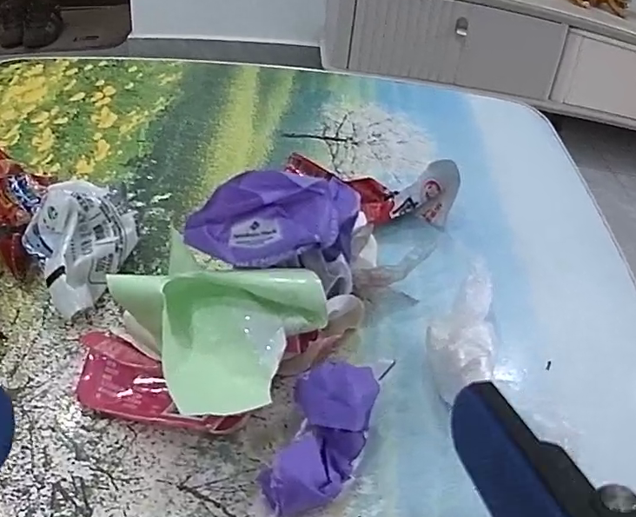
Measured from the camera, the spot at (x=150, y=395) is 216 mm away.
The spot at (x=168, y=51) sits 1548 mm from the camera.
The estimated depth of the spot at (x=430, y=98) from the camera is 489 mm.
The spot at (x=301, y=446) sits 192 mm from the camera.
In this image, the depth of the spot at (x=71, y=281) is roughly 242 mm.
From the lens, the spot at (x=514, y=96) is about 1373 mm away.
